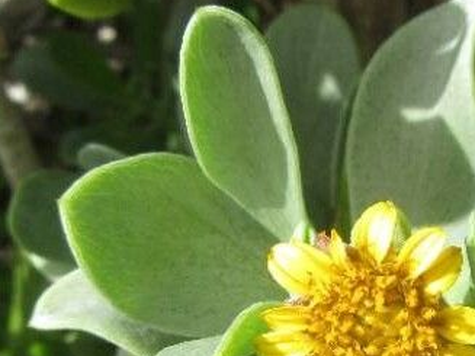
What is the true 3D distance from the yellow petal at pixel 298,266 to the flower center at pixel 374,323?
About 10 millimeters.
